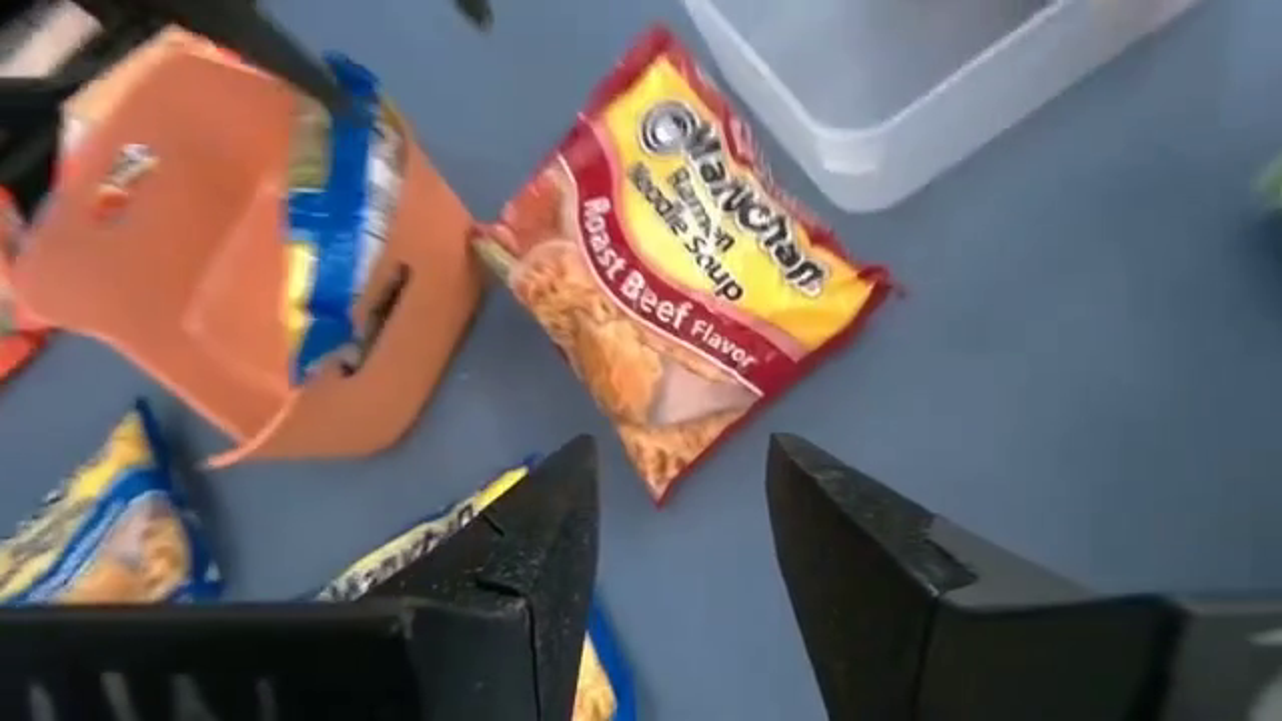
Grasp planning: width of the crinkly orange plastic noodle packet at [692, 289], in millimetres? Just the number. -> 123
Of the yellow-blue soy sauce packet at [349, 147] and the yellow-and-blue Maruchan packet at [109, 547], which has the smaller depth? -> yellow-blue soy sauce packet
Where along the depth axis is the crinkly orange plastic noodle packet at [692, 289], counting from the camera, in millimetres? Just the number. -> 216
